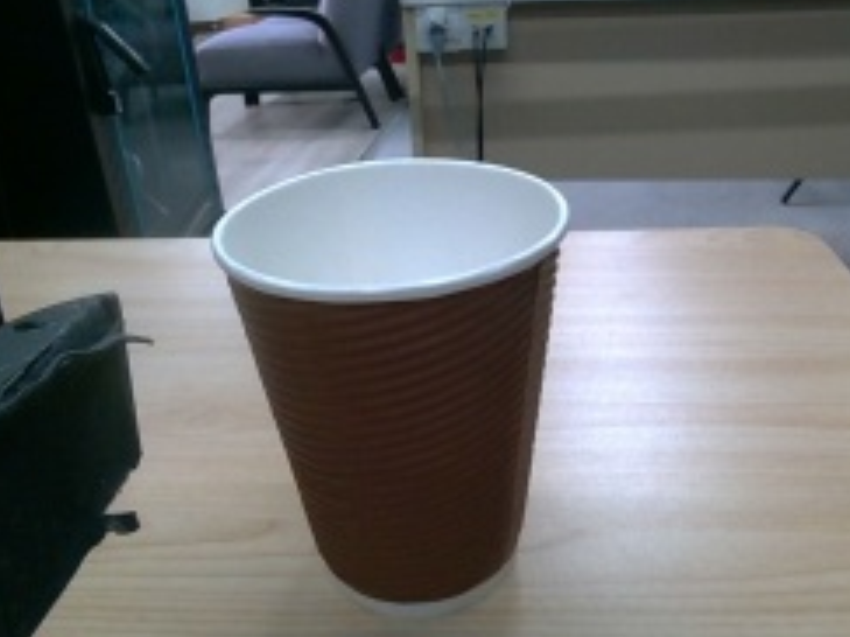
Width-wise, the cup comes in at 6.9 cm.
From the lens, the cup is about 16.5 cm away.
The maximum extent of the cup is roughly 12.1 cm.
